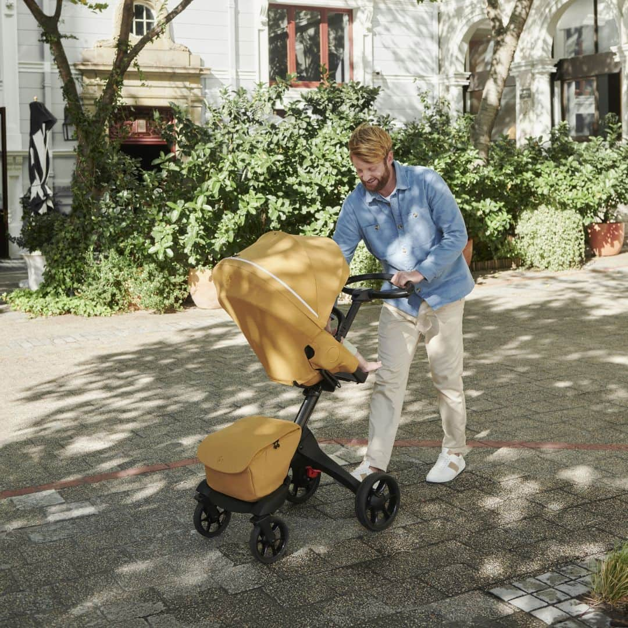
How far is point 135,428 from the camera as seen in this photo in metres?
6.36

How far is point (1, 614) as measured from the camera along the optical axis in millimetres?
3609

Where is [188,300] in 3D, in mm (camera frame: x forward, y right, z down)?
(12281, -1656, -181)

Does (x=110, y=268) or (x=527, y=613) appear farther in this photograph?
(x=110, y=268)

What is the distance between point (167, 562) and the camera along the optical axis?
4.06 metres

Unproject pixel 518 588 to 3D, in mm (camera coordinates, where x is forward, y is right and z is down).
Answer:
(3699, 814, 1094)

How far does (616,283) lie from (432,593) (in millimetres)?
9791

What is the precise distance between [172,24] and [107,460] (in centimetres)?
1626

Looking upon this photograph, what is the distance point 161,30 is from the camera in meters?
12.6

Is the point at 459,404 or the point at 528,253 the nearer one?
the point at 459,404

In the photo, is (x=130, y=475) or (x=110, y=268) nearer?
(x=130, y=475)

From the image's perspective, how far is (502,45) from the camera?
14.8 meters

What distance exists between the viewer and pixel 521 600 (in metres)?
3.59

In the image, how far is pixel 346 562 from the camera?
4.03 m

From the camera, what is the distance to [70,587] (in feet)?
12.6

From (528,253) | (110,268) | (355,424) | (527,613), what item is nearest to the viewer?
(527,613)

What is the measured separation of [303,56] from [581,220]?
10293 millimetres

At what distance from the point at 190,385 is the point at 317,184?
476 cm

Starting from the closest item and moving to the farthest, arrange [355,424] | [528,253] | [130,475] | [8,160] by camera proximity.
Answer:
[130,475] < [355,424] < [528,253] < [8,160]

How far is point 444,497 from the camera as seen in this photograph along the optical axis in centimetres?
479

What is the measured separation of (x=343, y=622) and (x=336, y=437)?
253 cm

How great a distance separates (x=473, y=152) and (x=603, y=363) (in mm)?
6055

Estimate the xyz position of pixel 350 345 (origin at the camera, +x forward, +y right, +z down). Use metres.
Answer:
(4.23, 0.17, 0.14)
